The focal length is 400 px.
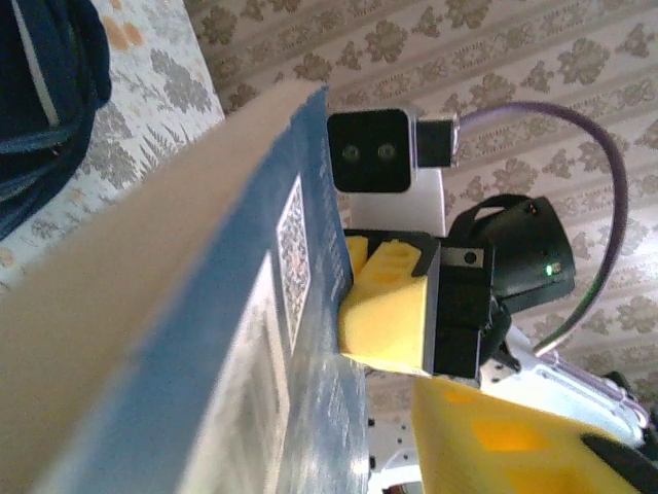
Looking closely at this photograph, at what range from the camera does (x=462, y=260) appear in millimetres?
198

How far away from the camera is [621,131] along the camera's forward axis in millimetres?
614

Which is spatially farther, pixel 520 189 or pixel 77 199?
pixel 520 189

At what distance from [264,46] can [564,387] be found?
682mm

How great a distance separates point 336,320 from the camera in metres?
0.129

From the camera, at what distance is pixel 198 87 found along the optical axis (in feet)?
2.065

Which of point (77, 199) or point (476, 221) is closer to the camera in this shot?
point (476, 221)

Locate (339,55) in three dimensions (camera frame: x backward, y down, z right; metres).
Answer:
(-0.682, -0.329, 0.012)

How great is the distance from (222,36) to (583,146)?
0.646m

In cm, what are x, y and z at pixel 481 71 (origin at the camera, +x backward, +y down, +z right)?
(-63.9, -28.3, 24.0)

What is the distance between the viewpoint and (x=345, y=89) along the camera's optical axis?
69.2 cm

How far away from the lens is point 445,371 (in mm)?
189

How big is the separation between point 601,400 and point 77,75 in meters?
0.527

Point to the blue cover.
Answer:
(308, 340)

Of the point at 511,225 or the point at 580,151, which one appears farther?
the point at 580,151

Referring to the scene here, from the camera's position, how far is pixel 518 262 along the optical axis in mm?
246

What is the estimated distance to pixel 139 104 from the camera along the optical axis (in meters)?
0.485

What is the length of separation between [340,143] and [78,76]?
253 mm
